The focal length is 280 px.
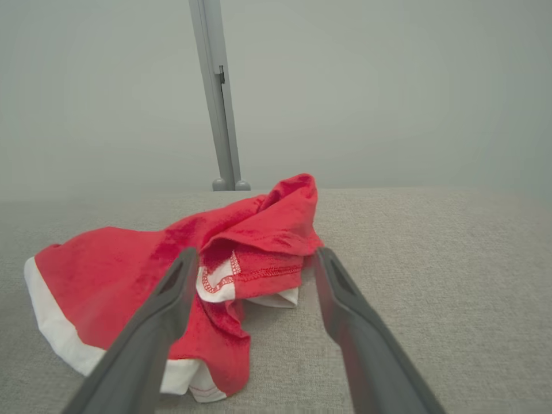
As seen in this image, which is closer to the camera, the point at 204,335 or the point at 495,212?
the point at 204,335

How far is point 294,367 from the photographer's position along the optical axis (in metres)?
0.186

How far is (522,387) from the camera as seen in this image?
0.582 feet

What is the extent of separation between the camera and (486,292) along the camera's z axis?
0.246 metres

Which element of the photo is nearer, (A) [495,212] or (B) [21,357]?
(B) [21,357]

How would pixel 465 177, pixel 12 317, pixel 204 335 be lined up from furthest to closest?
1. pixel 465 177
2. pixel 12 317
3. pixel 204 335

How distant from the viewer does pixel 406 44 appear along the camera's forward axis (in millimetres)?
574

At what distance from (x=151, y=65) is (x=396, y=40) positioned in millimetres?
504

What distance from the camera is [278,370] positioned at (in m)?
0.185

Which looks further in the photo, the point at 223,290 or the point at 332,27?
the point at 332,27

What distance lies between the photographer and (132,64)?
62.5 centimetres

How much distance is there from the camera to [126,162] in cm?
75.1

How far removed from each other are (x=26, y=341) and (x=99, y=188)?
69.5 cm

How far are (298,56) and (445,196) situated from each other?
0.390 m

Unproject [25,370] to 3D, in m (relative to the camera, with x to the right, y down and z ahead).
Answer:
(-0.187, 0.121, 0.182)

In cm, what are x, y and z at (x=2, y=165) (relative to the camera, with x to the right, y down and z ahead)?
(-81.2, -12.8, 76.8)

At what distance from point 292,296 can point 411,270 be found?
0.389ft

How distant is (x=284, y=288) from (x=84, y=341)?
13.4 centimetres

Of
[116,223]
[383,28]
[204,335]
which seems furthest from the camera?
[383,28]

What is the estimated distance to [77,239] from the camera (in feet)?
0.829

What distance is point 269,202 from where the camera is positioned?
0.248 m

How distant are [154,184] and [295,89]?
1.489 feet

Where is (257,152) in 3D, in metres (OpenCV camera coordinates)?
(-0.046, -0.132, 0.707)
